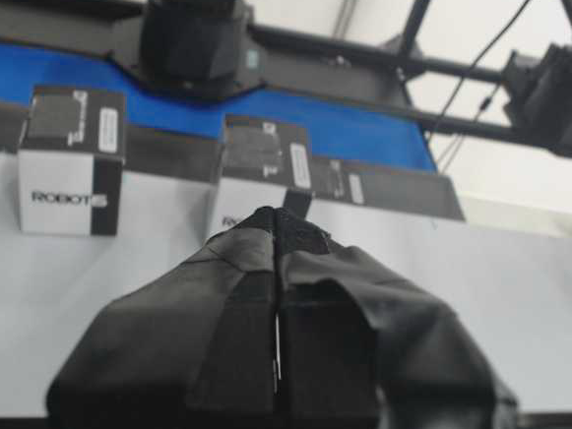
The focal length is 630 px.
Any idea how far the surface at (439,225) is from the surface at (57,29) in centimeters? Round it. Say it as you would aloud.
sixty centimetres
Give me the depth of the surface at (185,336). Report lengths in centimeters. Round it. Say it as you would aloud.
seven centimetres
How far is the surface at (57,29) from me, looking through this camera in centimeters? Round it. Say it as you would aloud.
eighty centimetres
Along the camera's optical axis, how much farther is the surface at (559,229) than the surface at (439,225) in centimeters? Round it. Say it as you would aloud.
one hundred seventy-three centimetres
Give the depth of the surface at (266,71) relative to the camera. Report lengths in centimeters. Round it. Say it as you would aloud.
eighty-six centimetres
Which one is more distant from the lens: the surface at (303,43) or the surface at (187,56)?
the surface at (303,43)
